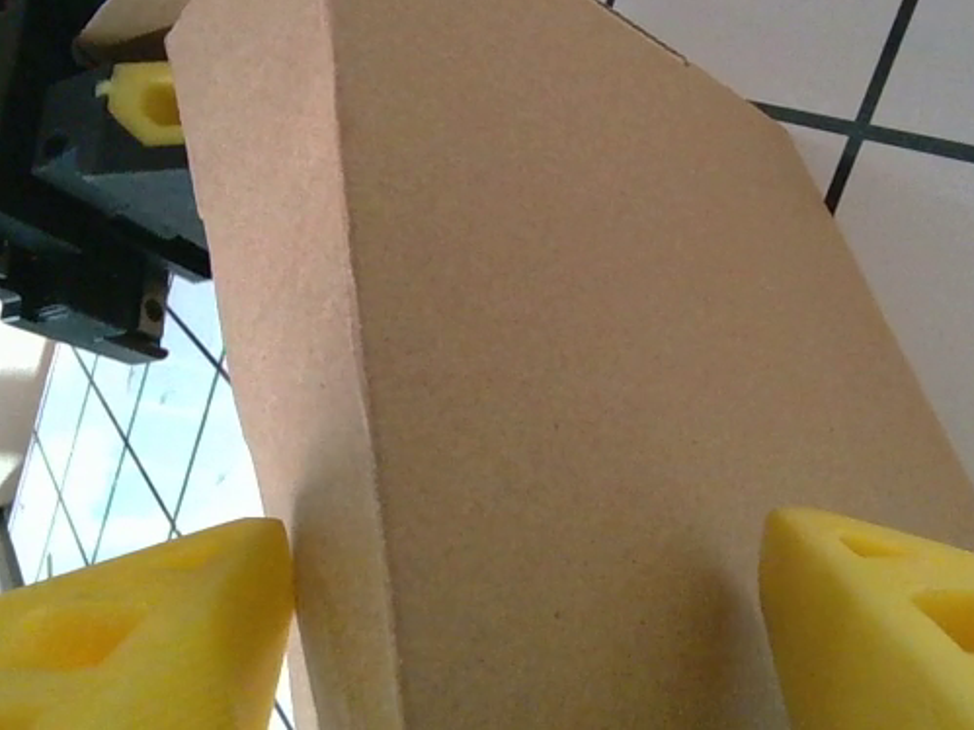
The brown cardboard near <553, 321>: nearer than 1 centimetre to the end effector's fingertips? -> no
